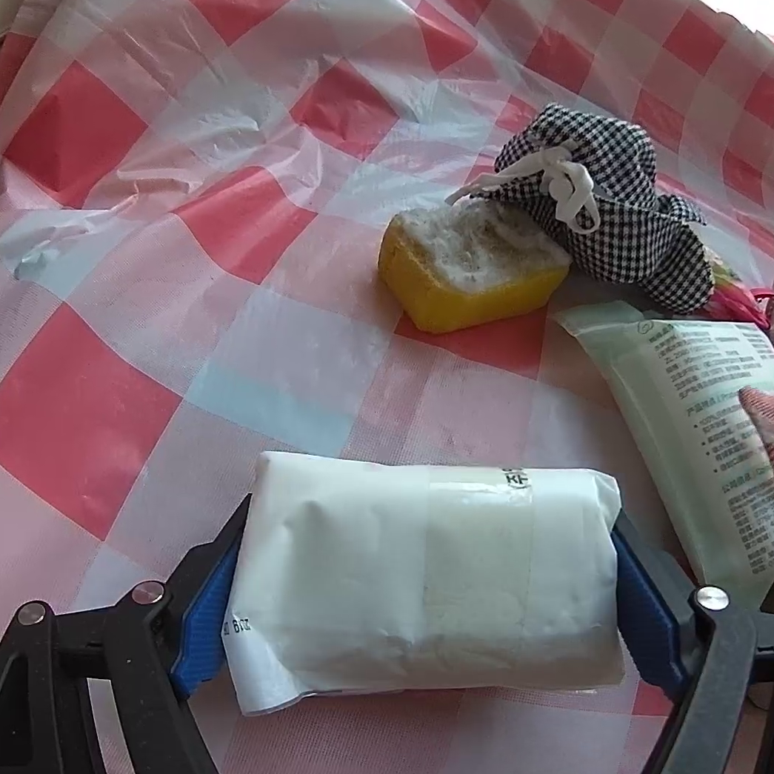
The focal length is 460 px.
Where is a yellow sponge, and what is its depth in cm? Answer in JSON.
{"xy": [472, 263], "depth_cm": 15.8}
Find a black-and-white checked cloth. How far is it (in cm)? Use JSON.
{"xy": [644, 243], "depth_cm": 15.6}
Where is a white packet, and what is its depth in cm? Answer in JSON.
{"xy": [372, 578], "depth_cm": 8.3}
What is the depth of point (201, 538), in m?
0.114
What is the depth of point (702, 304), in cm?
17.5
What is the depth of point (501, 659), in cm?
7.9
